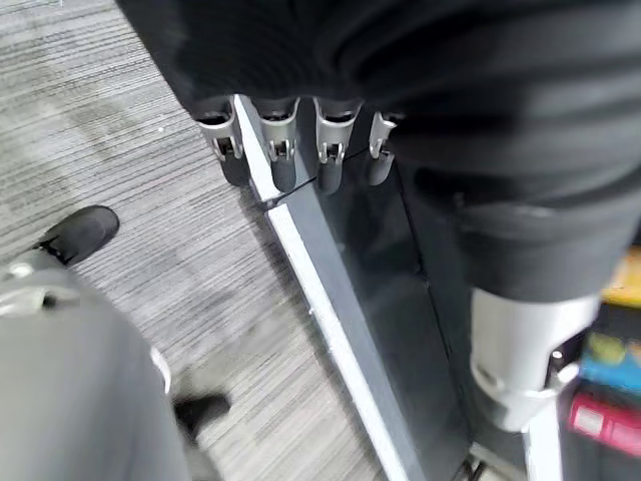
the spot at pixel x=475, y=319 camera distance = 3in.
the spot at pixel x=319, y=207 observed depth = 24in.
the spot at pixel x=56, y=255 depth (from camera) = 19in.
distance from camera to the spot at pixel x=92, y=149 = 21in.
farther item, the spot at pixel x=614, y=208 vs the spot at pixel x=32, y=32 = The spot at pixel x=32, y=32.
